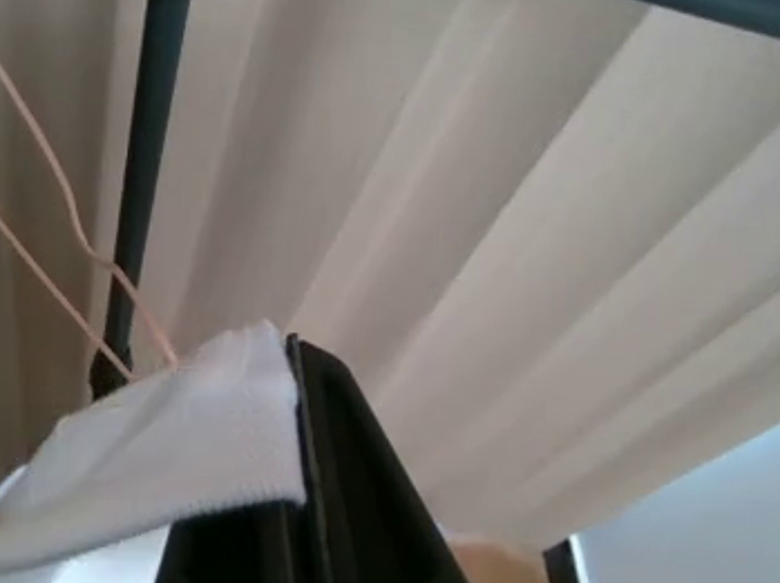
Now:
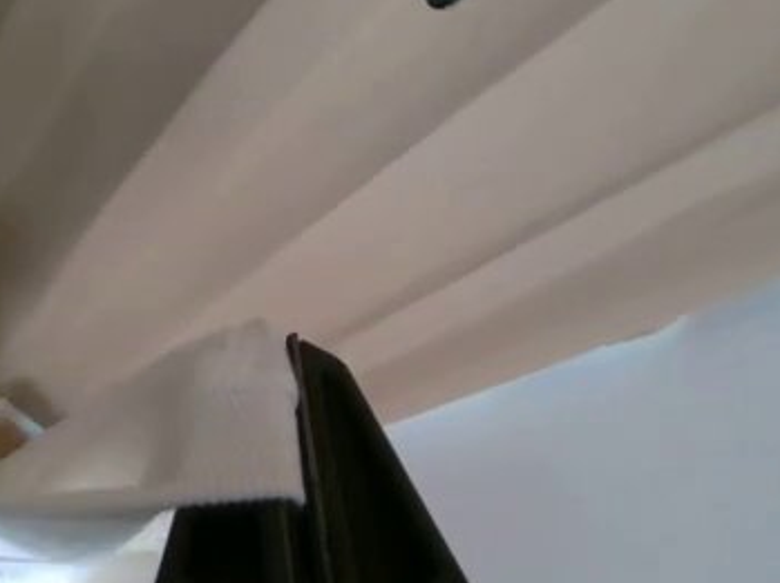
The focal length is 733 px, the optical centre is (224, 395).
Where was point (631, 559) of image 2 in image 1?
out of view
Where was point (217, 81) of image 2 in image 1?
[530, 172]
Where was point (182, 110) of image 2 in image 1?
[499, 203]
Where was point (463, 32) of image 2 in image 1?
[756, 68]
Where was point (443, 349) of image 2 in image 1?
[776, 359]
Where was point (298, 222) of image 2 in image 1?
[608, 269]
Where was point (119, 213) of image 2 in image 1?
[442, 301]
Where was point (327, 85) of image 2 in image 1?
[629, 148]
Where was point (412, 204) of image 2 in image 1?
[722, 225]
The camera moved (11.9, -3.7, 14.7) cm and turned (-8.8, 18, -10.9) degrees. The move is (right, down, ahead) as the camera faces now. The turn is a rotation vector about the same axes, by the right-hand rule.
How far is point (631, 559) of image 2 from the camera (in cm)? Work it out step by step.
Same point in image 1: out of view, so can't triangulate
Depth by eye ≈ 82.3 cm
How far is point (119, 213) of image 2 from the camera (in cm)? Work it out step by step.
Same point in image 1: (442, 301)
Lens distortion: small
Corrected for the turn = (442, 301) rotated by (8.8, -18, 10.9) degrees = (233, 211)
Parallax in x = 233 - 119 = 114 px
Pixels from centre = 233 - 224 = 9 px
Depth = (focal length × move right - pixels from centre × move ahead) / parallax = (733 × 11.9 - 9 × 14.7) / 114 = (8722.7 - 132.3) / 114 = 8590.4 / 114 = 75.4 cm
